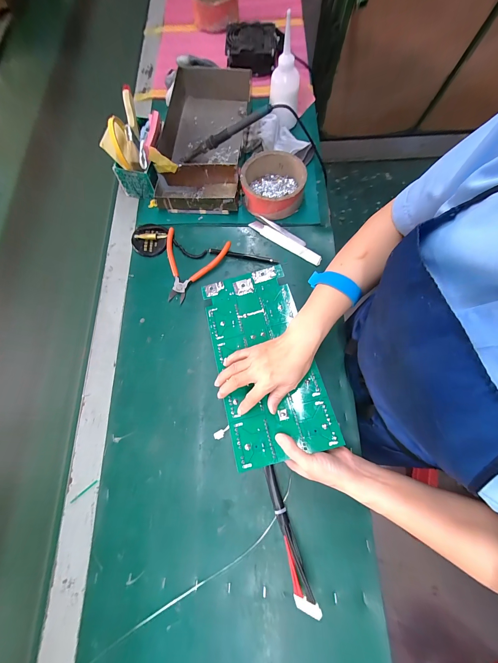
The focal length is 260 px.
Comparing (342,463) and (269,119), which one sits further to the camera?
(269,119)

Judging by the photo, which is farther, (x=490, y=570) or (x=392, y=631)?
(x=392, y=631)

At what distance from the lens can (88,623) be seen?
0.34m

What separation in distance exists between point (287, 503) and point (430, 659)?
1.18m

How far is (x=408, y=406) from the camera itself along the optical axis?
0.23 meters

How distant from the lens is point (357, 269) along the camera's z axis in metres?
0.32

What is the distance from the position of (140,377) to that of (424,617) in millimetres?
1244

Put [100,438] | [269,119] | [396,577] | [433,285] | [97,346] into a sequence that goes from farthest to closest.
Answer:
1. [396,577]
2. [269,119]
3. [97,346]
4. [100,438]
5. [433,285]

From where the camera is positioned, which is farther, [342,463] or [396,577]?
[396,577]

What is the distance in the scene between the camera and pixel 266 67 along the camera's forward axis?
24.55 inches

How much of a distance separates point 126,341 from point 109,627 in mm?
380

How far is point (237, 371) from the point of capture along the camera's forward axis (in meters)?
0.34

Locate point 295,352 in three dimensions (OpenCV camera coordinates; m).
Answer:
(0.057, 0.026, 0.321)

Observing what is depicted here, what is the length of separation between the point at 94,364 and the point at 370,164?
147.4 centimetres

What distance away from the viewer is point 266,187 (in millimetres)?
530

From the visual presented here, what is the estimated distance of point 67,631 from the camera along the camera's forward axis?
13.05 inches

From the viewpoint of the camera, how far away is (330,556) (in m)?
0.35

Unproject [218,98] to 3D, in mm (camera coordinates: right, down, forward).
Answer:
(-70, -542, 606)

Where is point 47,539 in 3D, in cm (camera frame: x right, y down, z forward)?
(-38.5, 39.8, 49.9)

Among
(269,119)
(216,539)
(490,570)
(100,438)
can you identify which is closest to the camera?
(490,570)

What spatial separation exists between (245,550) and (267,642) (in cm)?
9.7

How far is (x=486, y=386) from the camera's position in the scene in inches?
6.41

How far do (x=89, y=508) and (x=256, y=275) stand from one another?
0.43m
